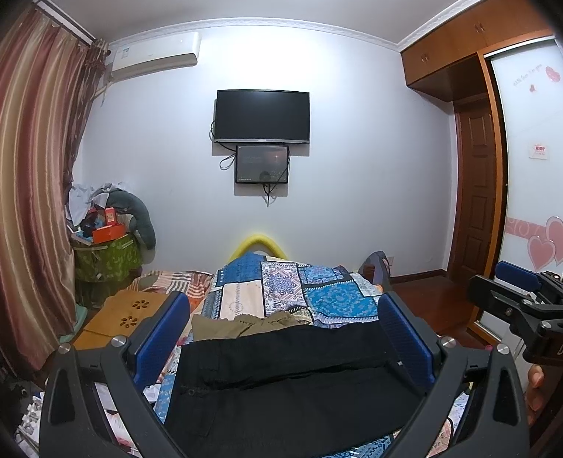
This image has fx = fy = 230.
How far away from the viewer does the spot at pixel (x=360, y=242) sit? In m, please. Leave out the unit.

1.97

Is the spot at pixel (x=390, y=262) nearer to the camera than the spot at pixel (x=189, y=104), or the other way round?

spot at pixel (x=189, y=104)

From where the camera sits, does the spot at pixel (x=331, y=298) lie nearer than the spot at pixel (x=439, y=341)? True or false?

False

